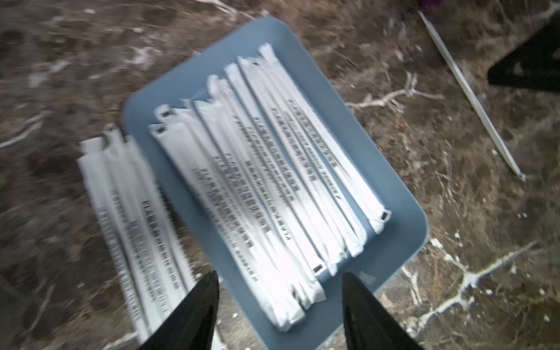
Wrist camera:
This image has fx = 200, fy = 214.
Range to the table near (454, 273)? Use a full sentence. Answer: The picture puts the table near (454, 273) at a depth of 22.5 centimeters.
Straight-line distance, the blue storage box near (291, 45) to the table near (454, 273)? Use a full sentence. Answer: The vector from the blue storage box near (291, 45) to the table near (454, 273) has a length of 30.3 centimeters.
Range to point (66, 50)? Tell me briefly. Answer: The depth of point (66, 50) is 22.6 centimeters.
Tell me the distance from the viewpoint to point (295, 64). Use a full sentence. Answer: From the viewpoint of this photo, point (295, 64) is 22.1 centimeters away.
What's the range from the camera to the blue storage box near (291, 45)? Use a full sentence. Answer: From where the picture was taken, the blue storage box near (291, 45) is about 21.1 centimeters away.
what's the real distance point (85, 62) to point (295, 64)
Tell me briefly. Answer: Point (85, 62) and point (295, 64) are 24.1 centimeters apart.
